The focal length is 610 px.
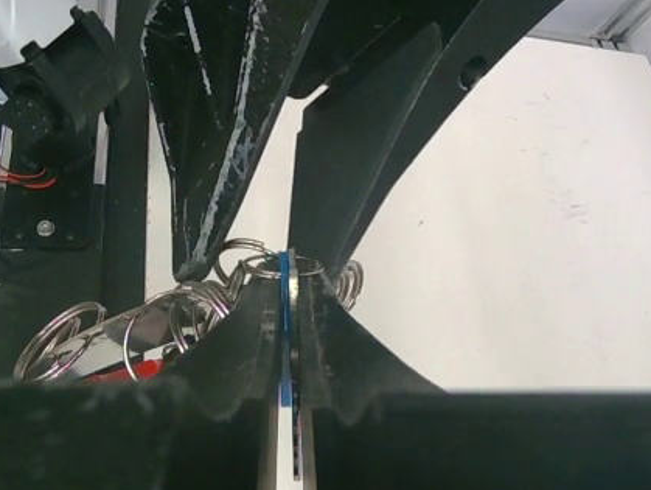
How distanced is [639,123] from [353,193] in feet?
2.544

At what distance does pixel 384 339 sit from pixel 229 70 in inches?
16.67

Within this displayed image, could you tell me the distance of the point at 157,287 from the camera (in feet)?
1.659

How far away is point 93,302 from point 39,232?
7.4 centimetres

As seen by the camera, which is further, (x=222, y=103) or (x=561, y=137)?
(x=561, y=137)

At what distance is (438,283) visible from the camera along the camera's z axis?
1.956 feet

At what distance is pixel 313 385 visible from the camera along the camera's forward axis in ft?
0.262

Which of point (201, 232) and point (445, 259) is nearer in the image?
point (201, 232)

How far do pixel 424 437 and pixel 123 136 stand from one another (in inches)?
22.48

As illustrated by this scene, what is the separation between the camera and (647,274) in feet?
2.266

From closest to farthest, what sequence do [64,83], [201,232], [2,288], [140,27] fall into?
[201,232] → [64,83] → [2,288] → [140,27]

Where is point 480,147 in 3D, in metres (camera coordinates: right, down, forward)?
(0.178, -0.113, 0.699)

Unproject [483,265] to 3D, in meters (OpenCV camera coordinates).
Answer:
(0.160, 0.020, 0.624)

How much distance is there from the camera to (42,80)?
0.400 m

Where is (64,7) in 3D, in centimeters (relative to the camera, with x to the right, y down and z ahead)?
(-18.3, -16.6, 40.4)

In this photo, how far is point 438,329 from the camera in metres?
0.574

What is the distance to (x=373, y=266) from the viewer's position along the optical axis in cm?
58.1

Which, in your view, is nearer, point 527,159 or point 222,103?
point 222,103

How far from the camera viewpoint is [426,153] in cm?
66.7

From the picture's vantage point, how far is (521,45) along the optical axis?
80.8 centimetres

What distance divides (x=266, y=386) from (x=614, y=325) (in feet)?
2.112

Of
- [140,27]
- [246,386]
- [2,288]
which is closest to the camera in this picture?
[246,386]

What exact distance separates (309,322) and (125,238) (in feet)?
1.457
